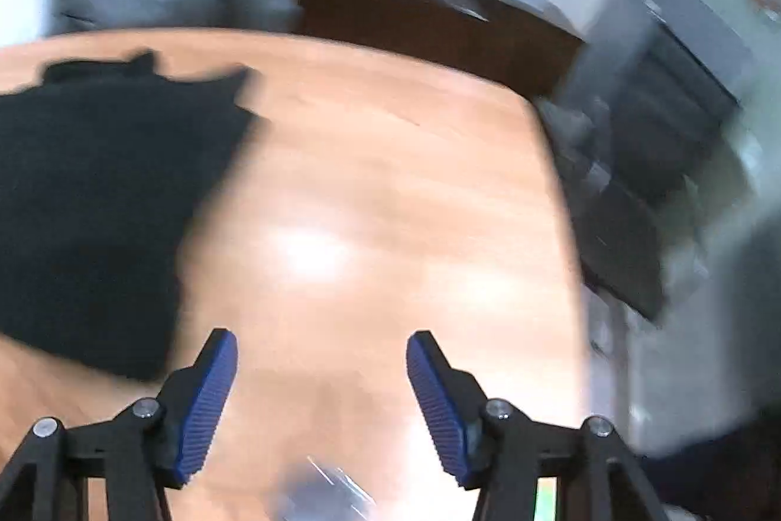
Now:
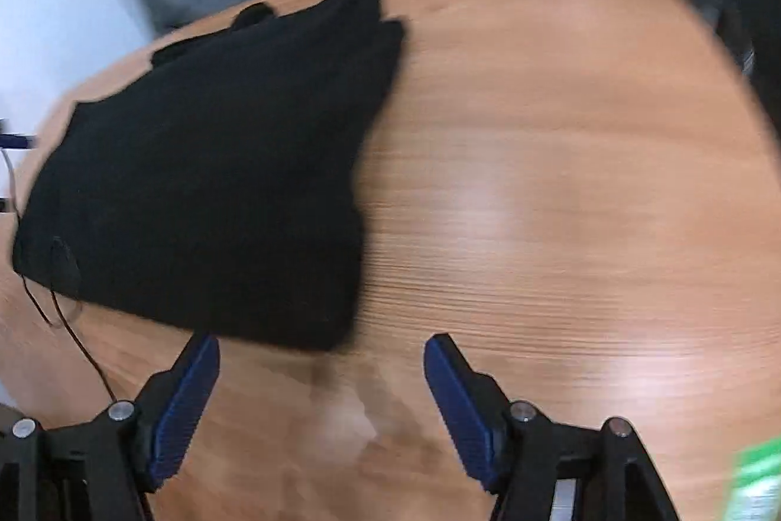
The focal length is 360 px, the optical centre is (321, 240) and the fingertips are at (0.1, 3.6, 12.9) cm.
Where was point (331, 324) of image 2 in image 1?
[155, 364]
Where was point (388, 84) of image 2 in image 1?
[222, 173]
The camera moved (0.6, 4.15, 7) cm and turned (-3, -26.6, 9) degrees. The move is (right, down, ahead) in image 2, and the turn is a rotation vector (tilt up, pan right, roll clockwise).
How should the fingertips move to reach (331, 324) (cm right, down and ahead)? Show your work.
Same point in image 1: (155, 364)
Lens distortion: too large to triangulate
Estimated depth ≈ 20.3 cm
Right of the camera = (x − centre x) × depth / focal length = (331 − 321) × 20.3 / 360 = 0.6 cm
Down from the camera = (y − centre y) × depth / focal length = (324 − 240) × 20.3 / 360 = 4.7 cm
Offset = (right, down, depth) − fingertips = (0.6, 4.7, 20.3) − (0.1, 3.6, 12.9) = (0.5, 1.1, 7.4) cm
If I closed now, would that point be between the fingertips? no
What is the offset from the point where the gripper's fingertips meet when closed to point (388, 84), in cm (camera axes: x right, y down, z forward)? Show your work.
Same point in image 1: (222, 173)
Lens distortion: too large to triangulate
Estimated depth ≈ 26.3 cm
Right of the camera ≈ 5.3 cm
Down from the camera ≈ -12.4 cm
Offset = (right, down, depth) − fingertips = (5.3, -12.4, 26.3) − (0.1, 3.6, 12.9) = (5.2, -16.0, 13.4) cm
If I closed now, would that point be between the fingertips? no
